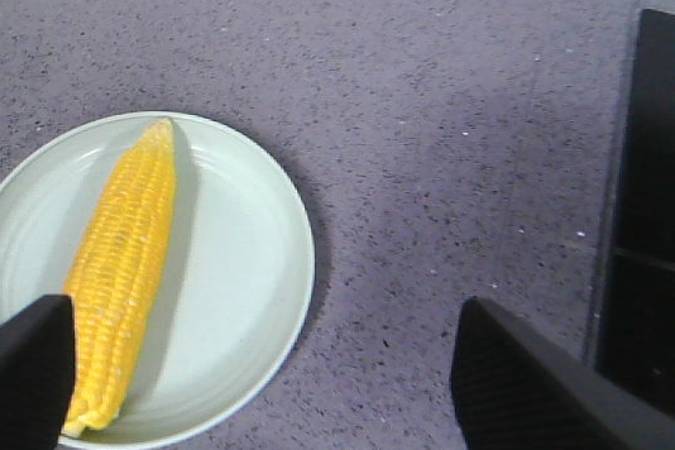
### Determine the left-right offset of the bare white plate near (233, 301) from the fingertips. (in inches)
From here, 0.7 inches to the left.

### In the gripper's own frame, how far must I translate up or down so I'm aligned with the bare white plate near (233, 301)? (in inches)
Move 4.7 inches down.

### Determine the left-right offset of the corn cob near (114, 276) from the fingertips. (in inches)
From here, 3.0 inches to the left.

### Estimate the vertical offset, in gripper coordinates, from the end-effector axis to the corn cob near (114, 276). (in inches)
Go 3.4 inches down.

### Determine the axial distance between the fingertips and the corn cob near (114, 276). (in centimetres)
Around 18.0 centimetres forward.

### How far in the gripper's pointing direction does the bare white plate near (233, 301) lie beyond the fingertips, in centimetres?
The bare white plate near (233, 301): 20.7 centimetres.

